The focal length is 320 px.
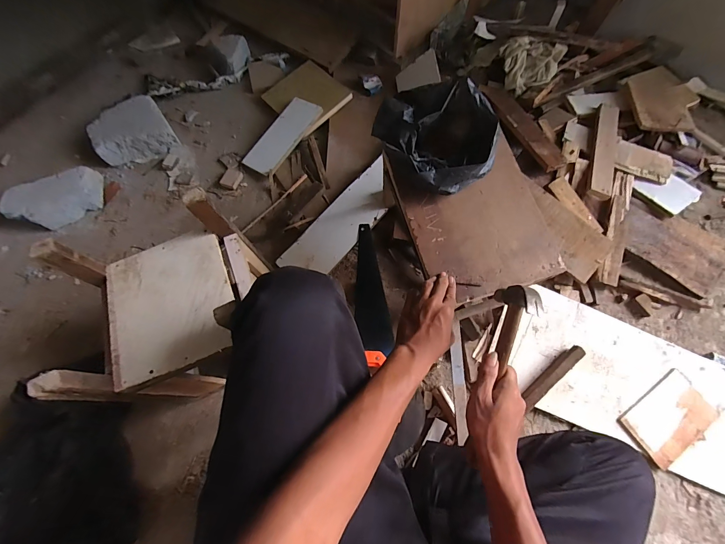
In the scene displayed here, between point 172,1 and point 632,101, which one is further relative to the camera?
point 172,1

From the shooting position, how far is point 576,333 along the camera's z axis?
75.0 centimetres

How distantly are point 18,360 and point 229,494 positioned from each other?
2.490 feet

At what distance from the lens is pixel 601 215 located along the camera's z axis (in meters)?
0.82

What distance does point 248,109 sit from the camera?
3.332ft

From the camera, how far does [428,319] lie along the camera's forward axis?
46.7 centimetres

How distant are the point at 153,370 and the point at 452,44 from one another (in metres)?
1.24

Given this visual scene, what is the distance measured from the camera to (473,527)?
1.354ft

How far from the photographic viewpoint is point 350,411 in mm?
355

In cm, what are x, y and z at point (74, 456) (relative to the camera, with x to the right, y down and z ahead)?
(-53.3, 34.2, 59.7)

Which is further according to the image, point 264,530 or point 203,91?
point 203,91

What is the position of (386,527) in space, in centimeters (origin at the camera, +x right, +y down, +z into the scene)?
(2.7, 29.1, 36.8)

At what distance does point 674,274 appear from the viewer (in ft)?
2.63

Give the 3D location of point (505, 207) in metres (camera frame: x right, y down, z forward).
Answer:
(0.251, -0.113, 0.567)

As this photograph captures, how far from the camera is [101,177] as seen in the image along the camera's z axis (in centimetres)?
90.9

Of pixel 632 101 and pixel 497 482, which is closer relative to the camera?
pixel 497 482

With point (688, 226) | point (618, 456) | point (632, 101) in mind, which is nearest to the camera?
point (618, 456)

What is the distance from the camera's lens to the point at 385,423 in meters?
0.36

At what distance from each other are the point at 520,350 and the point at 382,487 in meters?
0.48

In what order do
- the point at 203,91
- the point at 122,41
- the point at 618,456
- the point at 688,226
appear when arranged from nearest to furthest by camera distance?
the point at 618,456, the point at 688,226, the point at 203,91, the point at 122,41

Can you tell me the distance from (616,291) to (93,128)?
1.47 meters

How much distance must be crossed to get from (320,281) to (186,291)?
0.28m

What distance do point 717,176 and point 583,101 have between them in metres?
0.42
